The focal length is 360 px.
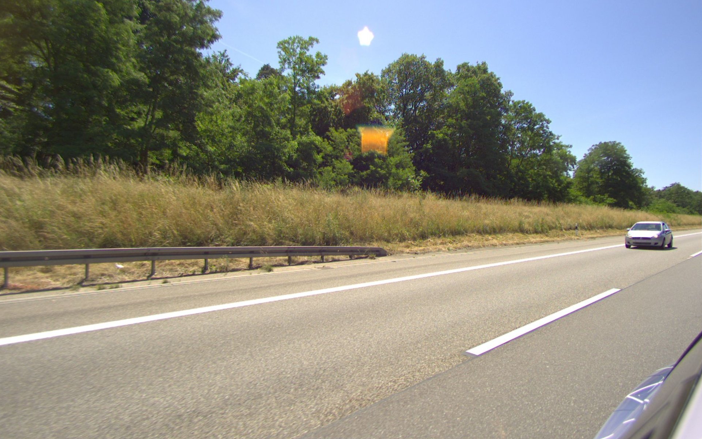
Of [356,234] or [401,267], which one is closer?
[401,267]

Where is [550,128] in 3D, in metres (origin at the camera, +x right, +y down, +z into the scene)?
(32.09, -14.14, 58.77)

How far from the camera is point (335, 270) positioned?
10416mm

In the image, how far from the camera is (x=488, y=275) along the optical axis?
31.1 feet

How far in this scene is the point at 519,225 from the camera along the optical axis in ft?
86.2

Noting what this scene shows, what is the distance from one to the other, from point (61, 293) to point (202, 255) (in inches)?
123

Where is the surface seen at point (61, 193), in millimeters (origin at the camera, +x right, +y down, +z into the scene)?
(-7923, -672, 9842)

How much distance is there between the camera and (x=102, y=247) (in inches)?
320

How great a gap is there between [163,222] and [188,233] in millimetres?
797

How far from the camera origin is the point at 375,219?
55.9 feet

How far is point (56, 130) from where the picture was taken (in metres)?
16.7

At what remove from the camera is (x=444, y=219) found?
20.6 metres

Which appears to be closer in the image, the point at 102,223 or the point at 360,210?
the point at 102,223

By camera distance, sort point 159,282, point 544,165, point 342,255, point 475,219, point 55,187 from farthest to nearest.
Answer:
point 544,165 > point 475,219 > point 342,255 > point 55,187 > point 159,282

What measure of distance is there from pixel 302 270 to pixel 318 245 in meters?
1.89

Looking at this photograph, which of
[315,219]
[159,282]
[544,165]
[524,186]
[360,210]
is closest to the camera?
[159,282]

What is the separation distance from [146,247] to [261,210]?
13.7 feet

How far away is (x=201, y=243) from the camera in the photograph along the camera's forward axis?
11443mm

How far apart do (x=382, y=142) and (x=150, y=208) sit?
3109 cm

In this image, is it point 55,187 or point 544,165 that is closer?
point 55,187

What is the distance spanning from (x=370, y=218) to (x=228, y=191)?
620 cm

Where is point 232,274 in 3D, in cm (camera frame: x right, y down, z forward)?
(-312, 139, 955)

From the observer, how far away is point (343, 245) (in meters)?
13.0
